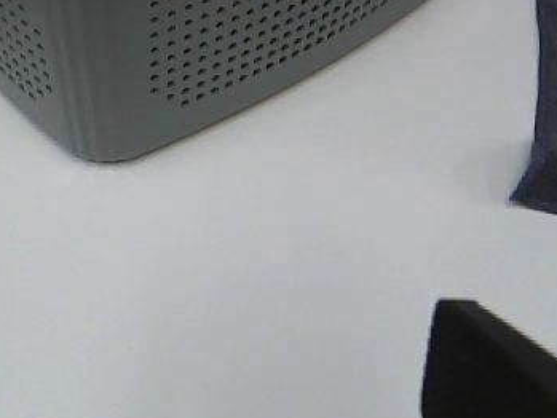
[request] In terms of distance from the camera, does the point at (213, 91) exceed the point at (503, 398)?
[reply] yes
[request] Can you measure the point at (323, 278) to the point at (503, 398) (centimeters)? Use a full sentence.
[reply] The segment joining the point at (323, 278) and the point at (503, 398) has a length of 33.5 centimeters.
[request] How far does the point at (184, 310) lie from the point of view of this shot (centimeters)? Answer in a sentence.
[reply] The camera's distance to the point at (184, 310) comes out to 41.5 centimeters.
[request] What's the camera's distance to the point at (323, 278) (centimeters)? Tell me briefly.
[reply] The point at (323, 278) is at a depth of 43.7 centimeters.
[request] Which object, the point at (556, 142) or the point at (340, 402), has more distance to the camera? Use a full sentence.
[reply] Of the point at (556, 142) and the point at (340, 402), the camera is farther from the point at (556, 142).
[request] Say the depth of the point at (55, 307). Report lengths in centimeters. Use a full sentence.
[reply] The z-distance from the camera to the point at (55, 307) is 40.9 centimeters.
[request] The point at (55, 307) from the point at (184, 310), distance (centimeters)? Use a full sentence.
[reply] The straight-line distance between the point at (55, 307) and the point at (184, 310) is 6.8 centimeters.
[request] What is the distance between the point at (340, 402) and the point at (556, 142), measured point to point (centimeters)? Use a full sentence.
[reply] A straight line from the point at (340, 402) to the point at (556, 142) would be 21.6 centimeters long.
